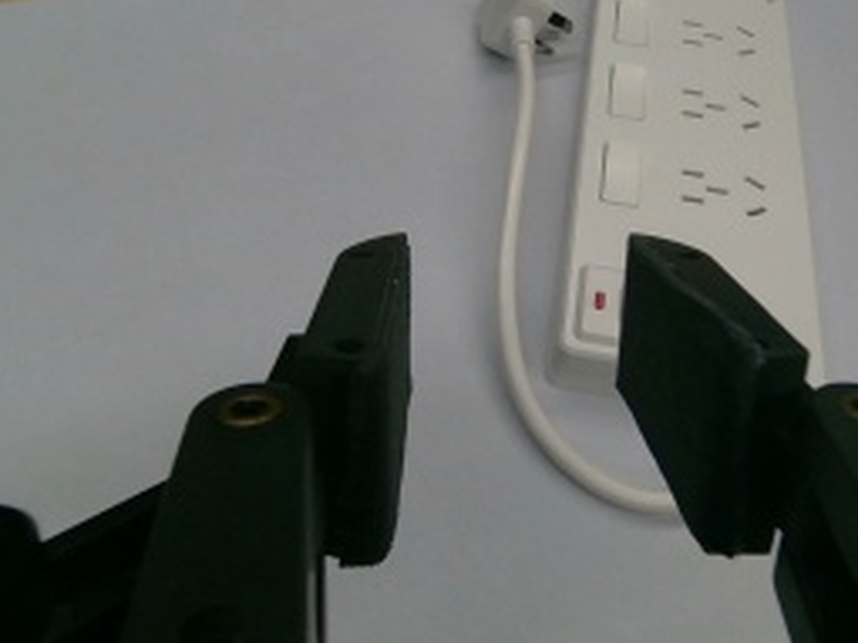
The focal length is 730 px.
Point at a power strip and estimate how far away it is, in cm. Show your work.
Pixel: (688, 146)
Edge pixels: (578, 170), (805, 199)
Span in pixels = √((805 − 578)² + (199 − 170)²) = 229 px
Actual span ≈ 8.4 cm
Distance = focal length × actual span ÷ span in pixels = 730 × 8.4 ÷ 229 = 26.8 cm
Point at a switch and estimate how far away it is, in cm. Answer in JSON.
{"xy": [617, 153], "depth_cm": 27.4}
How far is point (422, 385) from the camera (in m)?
0.247
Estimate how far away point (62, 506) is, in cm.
21.9
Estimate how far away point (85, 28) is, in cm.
32.8
